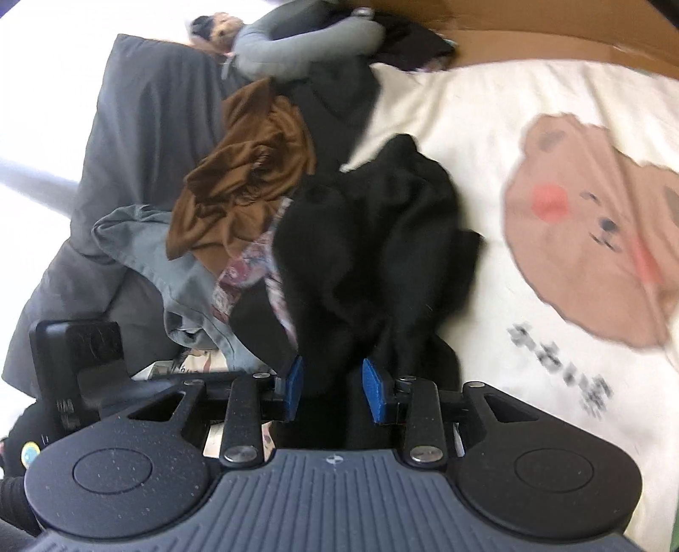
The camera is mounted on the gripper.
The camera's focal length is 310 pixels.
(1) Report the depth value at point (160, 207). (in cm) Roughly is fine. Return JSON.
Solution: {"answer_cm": 55}
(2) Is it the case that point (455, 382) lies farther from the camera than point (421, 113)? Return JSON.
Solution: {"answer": false}
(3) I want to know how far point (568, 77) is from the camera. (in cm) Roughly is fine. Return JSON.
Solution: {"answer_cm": 21}
